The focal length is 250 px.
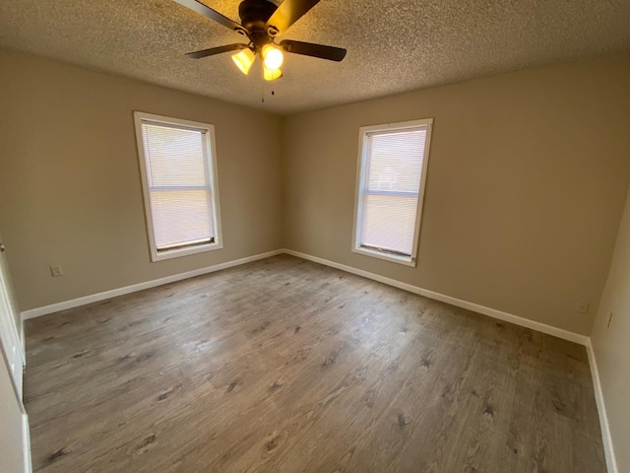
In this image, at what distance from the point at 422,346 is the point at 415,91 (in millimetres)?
2695

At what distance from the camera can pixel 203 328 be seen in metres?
2.38

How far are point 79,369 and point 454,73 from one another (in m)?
3.96

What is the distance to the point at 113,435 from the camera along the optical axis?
1388mm

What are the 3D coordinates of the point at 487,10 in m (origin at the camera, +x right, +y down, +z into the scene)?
(1.03, -1.35, 1.52)

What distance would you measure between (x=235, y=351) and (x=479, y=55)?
3.10 m

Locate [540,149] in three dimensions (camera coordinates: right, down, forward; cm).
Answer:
(200, -77, 226)

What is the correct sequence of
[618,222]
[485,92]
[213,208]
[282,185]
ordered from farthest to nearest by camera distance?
[282,185]
[213,208]
[485,92]
[618,222]

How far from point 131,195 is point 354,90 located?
2839 millimetres

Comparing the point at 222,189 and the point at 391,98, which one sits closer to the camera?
the point at 391,98

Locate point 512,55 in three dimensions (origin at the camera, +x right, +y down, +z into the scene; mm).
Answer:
(1566, -1434, 2020)

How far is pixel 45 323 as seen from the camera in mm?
2389

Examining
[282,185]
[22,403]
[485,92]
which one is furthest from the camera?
[282,185]

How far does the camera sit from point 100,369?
1855mm

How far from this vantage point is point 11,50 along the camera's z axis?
2.10 m

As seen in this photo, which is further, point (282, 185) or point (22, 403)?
point (282, 185)

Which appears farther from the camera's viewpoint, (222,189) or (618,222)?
(222,189)

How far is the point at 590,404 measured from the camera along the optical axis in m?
1.63

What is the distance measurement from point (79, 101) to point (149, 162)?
0.76 metres

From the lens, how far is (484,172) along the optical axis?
2.56 meters

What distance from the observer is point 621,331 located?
1.54 meters

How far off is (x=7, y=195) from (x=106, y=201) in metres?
0.69

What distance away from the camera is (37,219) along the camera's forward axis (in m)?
2.41
